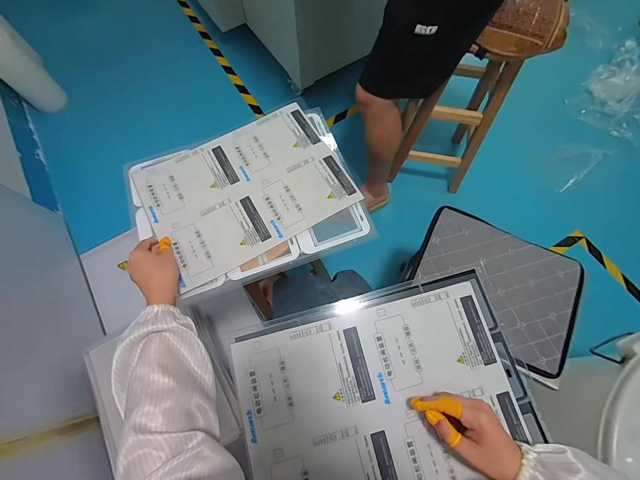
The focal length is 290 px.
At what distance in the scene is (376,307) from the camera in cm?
43.4

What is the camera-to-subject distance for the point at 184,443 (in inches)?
13.01

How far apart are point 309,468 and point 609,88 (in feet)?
6.586

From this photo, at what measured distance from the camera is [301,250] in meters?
0.532

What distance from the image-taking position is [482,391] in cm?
41.2

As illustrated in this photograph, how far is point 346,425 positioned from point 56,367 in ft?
3.254

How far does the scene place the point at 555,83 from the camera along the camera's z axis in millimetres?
1490

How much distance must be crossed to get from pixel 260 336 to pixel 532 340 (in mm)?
558

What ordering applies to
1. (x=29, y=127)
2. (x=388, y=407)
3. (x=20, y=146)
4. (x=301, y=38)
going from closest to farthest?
(x=388, y=407) < (x=301, y=38) < (x=20, y=146) < (x=29, y=127)

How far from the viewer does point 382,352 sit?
16.49 inches

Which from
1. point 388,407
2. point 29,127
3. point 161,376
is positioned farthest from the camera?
point 29,127

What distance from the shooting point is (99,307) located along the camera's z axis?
1.201 meters

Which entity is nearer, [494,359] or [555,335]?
[494,359]

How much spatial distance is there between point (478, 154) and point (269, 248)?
5.230ft

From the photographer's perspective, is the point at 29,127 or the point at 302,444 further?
the point at 29,127

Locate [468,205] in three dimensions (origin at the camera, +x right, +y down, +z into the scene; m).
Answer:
(0.897, -0.207, 1.778)

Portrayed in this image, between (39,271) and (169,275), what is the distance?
96.9 centimetres

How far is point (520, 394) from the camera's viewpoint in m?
0.412

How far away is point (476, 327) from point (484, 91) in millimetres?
948

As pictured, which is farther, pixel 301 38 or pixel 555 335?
pixel 301 38

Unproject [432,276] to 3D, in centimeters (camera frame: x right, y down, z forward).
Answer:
(25.3, 8.1, 66.0)

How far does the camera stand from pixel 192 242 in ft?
1.772

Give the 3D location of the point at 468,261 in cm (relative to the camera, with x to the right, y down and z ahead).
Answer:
(33.7, 4.9, 66.6)
